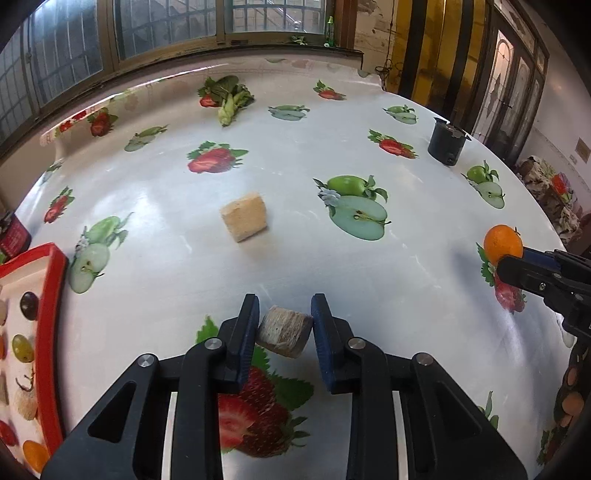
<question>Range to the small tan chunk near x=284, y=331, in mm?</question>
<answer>107 millimetres from the camera.</answer>
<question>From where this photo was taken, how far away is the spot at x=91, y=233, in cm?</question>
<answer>The spot at x=91, y=233 sits about 18.2 centimetres away.</answer>
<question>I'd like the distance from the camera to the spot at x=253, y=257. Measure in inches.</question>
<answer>Roughly 6.7 inches from the viewpoint.</answer>
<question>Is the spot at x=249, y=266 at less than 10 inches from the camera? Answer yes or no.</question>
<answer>Yes</answer>
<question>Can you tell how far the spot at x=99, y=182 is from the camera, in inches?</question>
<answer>I'd say 9.5 inches.</answer>
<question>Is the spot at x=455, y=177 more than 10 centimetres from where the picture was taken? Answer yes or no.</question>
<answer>Yes</answer>
